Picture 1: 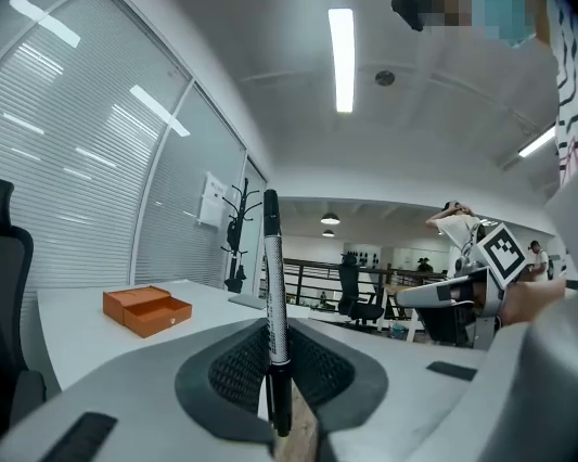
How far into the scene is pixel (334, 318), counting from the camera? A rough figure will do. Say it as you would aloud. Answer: nine feet
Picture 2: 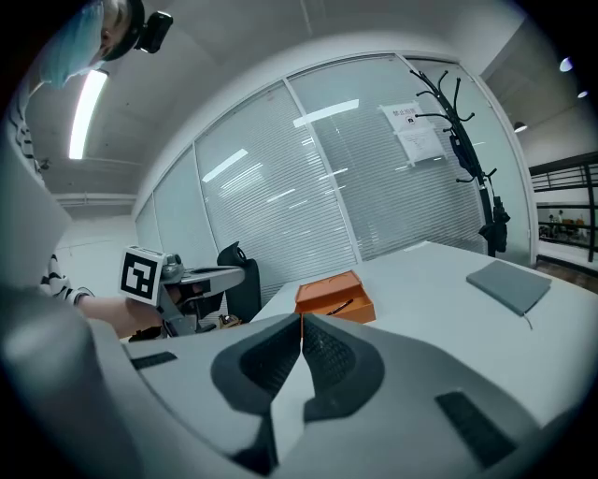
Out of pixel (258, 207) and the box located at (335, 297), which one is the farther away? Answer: pixel (258, 207)
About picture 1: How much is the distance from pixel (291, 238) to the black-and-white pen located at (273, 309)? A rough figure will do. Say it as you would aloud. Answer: fifteen feet
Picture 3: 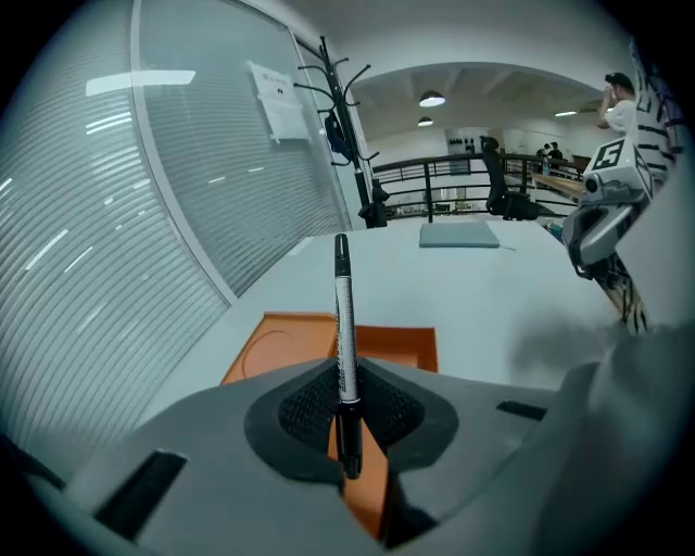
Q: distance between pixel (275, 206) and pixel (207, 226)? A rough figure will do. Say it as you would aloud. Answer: one foot
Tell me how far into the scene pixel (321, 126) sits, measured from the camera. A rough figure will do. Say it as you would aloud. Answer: three feet
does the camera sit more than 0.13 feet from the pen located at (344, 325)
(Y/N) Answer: Y
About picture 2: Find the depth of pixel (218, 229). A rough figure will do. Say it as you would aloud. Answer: four feet
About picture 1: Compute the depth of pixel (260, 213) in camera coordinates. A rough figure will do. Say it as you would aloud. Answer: nine feet
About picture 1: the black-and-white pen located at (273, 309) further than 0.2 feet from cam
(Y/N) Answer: Y
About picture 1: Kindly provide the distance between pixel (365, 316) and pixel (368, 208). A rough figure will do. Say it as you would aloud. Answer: eleven feet
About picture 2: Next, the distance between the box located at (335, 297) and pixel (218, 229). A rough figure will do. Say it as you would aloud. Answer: four feet
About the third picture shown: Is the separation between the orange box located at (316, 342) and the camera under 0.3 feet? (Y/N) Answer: N
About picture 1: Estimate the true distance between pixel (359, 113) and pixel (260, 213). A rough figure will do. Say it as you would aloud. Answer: eight feet
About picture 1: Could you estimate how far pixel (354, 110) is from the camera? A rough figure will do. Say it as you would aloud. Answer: eight feet
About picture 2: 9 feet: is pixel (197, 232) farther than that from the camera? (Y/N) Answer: N
